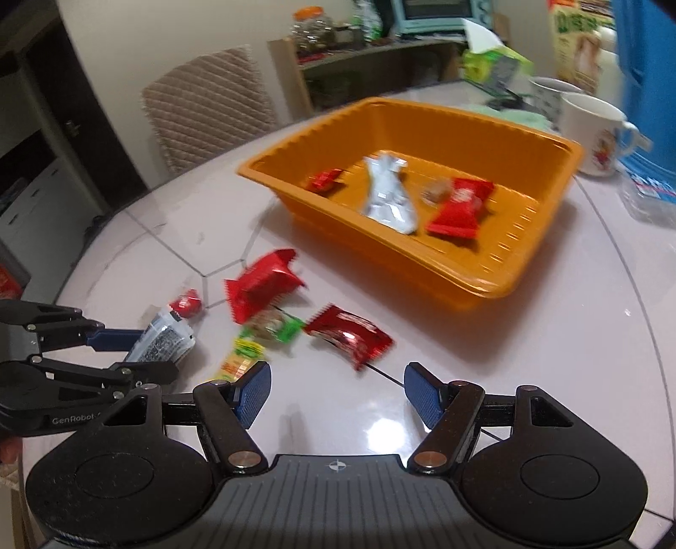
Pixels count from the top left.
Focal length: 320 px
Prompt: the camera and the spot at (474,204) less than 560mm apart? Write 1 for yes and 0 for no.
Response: 1

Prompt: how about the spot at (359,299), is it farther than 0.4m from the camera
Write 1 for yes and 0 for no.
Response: 0

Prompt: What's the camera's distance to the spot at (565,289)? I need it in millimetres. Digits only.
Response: 199

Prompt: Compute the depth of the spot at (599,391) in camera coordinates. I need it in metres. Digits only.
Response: 0.142

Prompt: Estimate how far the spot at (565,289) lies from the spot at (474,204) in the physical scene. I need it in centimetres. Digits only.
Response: 10.2

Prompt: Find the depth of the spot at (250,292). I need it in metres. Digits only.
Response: 0.235

